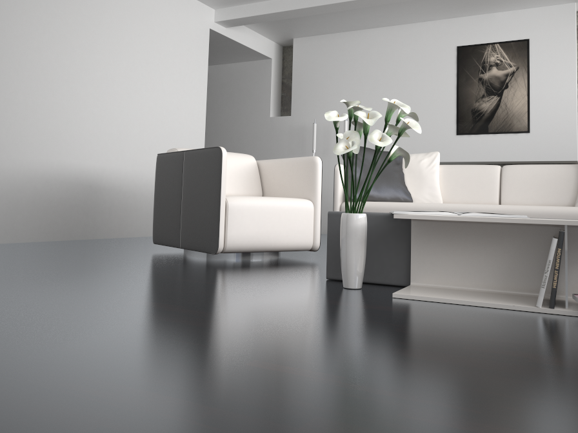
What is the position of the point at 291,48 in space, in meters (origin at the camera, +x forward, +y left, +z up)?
(7.51, -0.03, 2.28)

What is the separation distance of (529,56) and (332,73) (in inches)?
88.7

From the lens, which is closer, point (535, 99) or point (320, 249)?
point (320, 249)

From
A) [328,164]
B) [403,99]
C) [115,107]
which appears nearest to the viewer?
[115,107]

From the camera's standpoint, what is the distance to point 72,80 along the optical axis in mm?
4499

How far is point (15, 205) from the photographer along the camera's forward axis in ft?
13.6

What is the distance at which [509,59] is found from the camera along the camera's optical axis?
5963 millimetres

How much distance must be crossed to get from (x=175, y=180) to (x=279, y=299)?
177cm

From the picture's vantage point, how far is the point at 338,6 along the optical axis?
18.3ft

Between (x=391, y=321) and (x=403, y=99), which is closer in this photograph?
(x=391, y=321)

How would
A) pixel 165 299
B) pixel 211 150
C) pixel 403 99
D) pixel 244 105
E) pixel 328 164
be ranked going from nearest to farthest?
1. pixel 165 299
2. pixel 211 150
3. pixel 403 99
4. pixel 328 164
5. pixel 244 105

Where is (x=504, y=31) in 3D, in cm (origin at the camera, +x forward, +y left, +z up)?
(599, -232, 199)

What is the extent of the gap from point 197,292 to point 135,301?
0.28 meters

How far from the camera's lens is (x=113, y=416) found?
92 centimetres

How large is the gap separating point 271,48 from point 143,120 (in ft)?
8.79

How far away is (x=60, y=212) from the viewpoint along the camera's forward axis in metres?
4.49

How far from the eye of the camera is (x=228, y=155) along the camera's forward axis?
3.97 meters

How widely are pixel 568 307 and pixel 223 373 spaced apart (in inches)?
54.1

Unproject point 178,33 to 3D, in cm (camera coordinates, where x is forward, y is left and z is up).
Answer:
(563, 113, 186)

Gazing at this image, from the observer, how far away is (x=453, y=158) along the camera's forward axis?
20.5ft

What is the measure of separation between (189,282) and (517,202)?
9.17 ft

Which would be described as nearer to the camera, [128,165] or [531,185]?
[531,185]

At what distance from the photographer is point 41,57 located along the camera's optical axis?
4.23 meters
